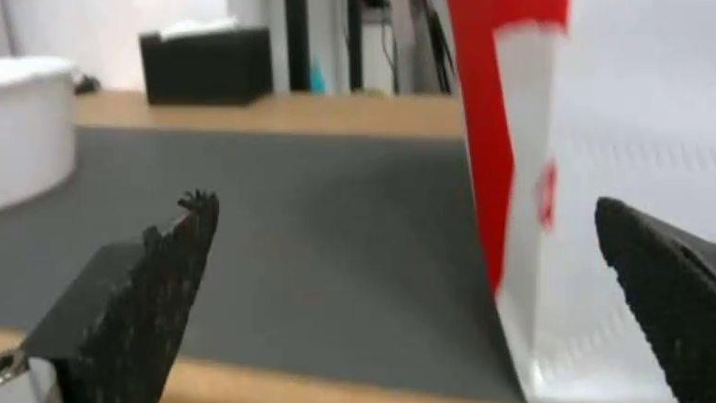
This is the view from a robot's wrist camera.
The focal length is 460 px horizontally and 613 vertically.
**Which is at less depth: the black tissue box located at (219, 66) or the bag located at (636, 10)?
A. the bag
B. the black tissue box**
A

